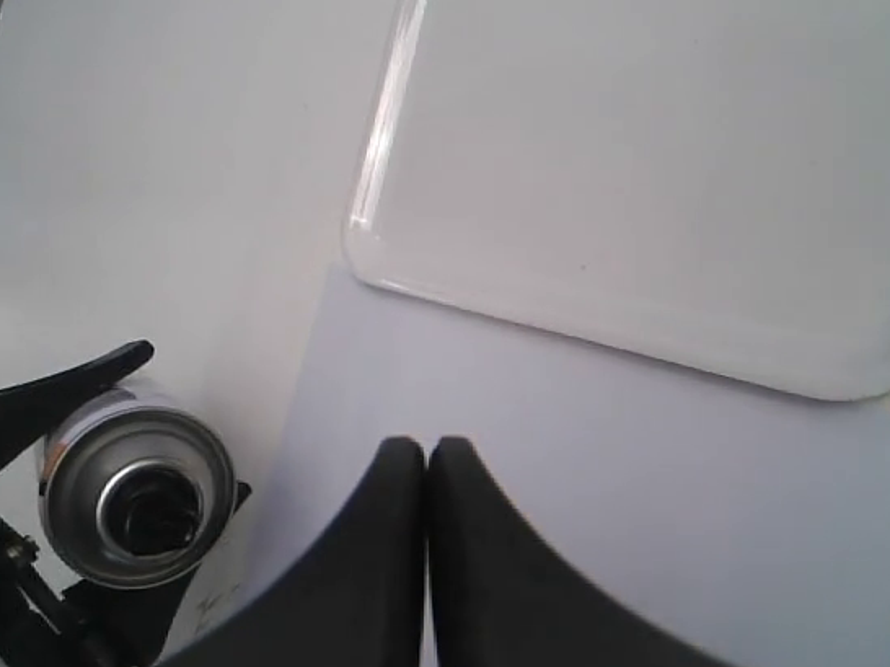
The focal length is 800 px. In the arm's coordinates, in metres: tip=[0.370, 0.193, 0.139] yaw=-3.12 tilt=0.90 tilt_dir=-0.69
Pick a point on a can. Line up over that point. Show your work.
Can: pixel (139, 490)
Going straight down, the gripper lands at: (787, 512)
Offset right in the image ≈ -0.179 m
Offset up in the image ≈ 0.001 m
Image right, in the arm's axes = (cos(yaw), sin(yaw)) = (cos(-3.12), sin(-3.12)) = (-1.000, -0.022)
Image up, in the arm's axes = (-sin(yaw), cos(yaw)) = (0.022, -1.000)
Move = offset right * image right + offset up * image up = -0.179 * (-1.000, -0.022) + 0.001 * (0.022, -1.000) = (0.179, 0.003) m
Goal = tip + move = (0.370, 0.193) + (0.179, 0.003) = (0.549, 0.196) m
Length of the move = sqrt(0.179^2 + 0.003^2) = 0.179 m
Lined up before the move (within 0.02 m)? 0.179 >= 0.02, so no
